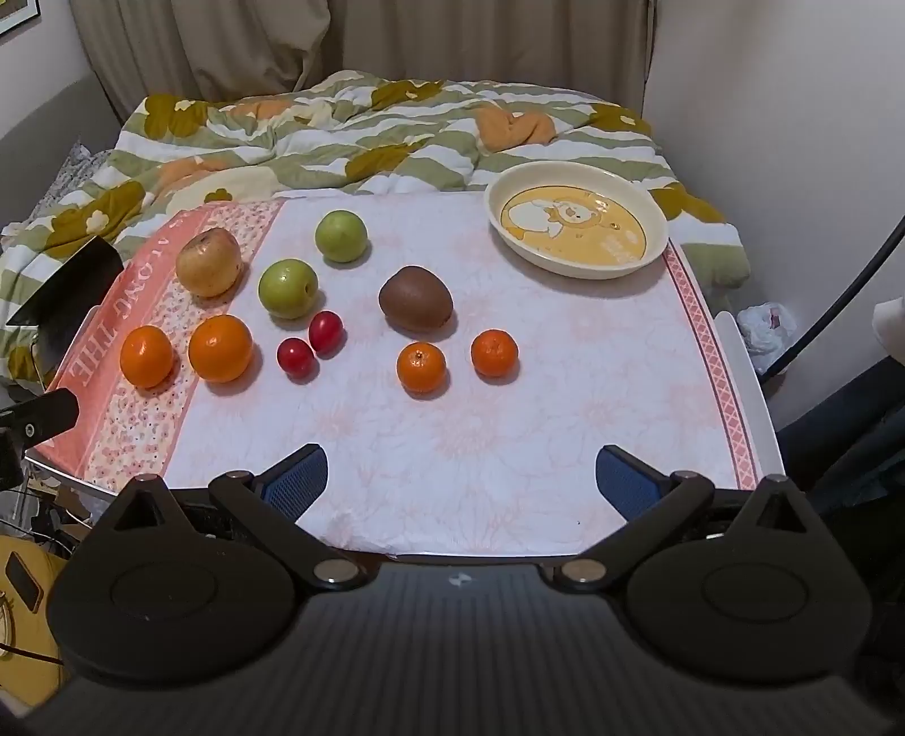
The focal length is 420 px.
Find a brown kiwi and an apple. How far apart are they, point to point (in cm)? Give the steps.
Brown kiwi: pixel (416, 302), depth ≈ 33.2 cm
Apple: pixel (287, 287), depth ≈ 33.5 cm
Offset in the image plane ≈ 11.2 cm
Depth offset = 33.5 - 33.2 = 0.3 cm
Straight-line distance = sqrt(offset in the image plane^2 + depth offset^2) = sqrt(11.2^2 + 0.3^2) = 11.2 cm
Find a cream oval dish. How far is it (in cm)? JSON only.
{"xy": [570, 218], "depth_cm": 44.4}
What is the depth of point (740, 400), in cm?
28.8
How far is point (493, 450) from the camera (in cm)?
29.0
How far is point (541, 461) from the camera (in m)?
0.284
